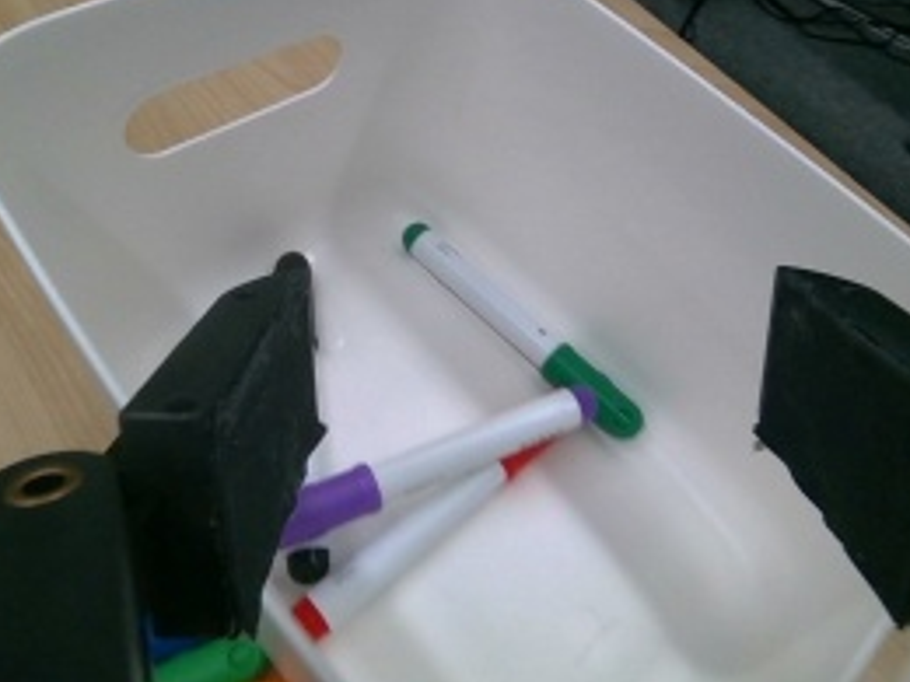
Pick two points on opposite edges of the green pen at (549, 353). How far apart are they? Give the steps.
Actual size ≈ 13.4 cm
Endpoints: (409, 226), (637, 433)
Size in pixels = √((637 - 409)² + (433 - 226)²) = 308 px
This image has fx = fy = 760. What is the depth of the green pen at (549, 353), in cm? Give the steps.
Depth = focal length × actual size / size in pixels = 760 × 13.4 / 308 = 33.1 cm
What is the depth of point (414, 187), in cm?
34.5
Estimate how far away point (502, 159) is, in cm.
31.1
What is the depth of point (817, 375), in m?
0.087
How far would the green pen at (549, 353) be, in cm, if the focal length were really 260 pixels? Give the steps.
Depth = focal length × actual size / size in pixels = 260 × 13.4 / 308 = 11.3 cm
